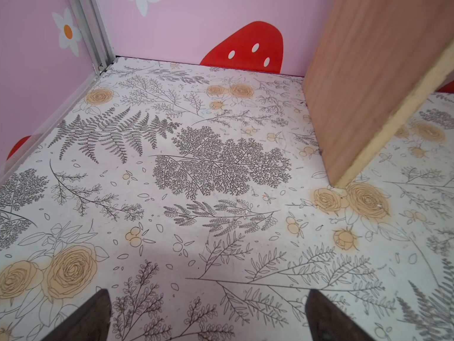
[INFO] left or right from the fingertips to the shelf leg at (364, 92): right
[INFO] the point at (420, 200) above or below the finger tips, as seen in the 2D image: above
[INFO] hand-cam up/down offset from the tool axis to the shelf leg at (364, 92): up: 7.7 centimetres
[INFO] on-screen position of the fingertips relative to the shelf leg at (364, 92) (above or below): below
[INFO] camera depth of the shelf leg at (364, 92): 17.8 centimetres
